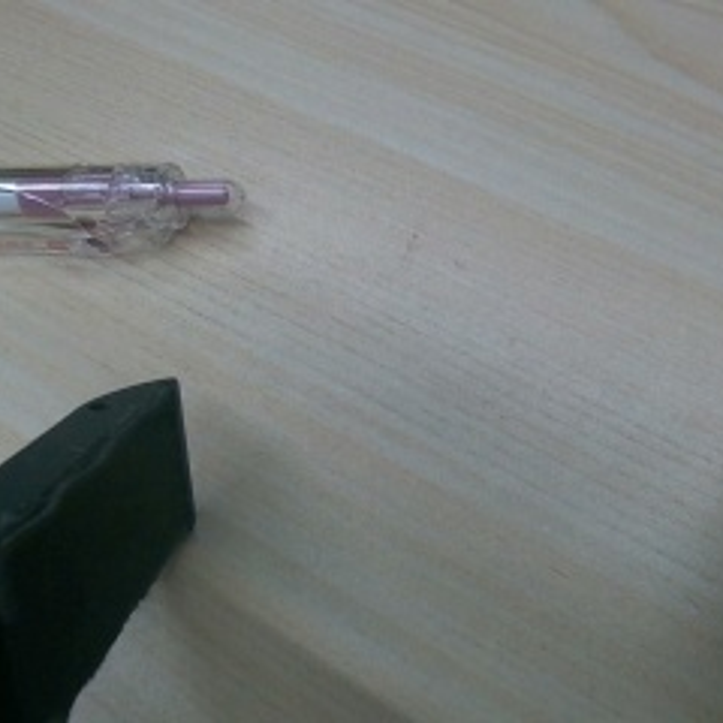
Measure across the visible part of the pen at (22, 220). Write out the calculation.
Actual span: about 1.4 cm
Edges: (22, 170), (22, 251)
Span in pixels = 251 - 170 = 81 px
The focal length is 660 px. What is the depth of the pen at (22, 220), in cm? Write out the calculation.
Depth = focal length * actual span / span in pixels = 660 * 1.4 / 81 = 11.4 cm
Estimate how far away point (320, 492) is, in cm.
9.9
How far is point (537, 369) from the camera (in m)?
0.109
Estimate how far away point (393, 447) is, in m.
0.102
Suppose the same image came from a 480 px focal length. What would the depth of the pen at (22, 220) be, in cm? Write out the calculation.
Depth = focal length * actual span / span in pixels = 480 * 1.4 / 81 = 8.3 cm
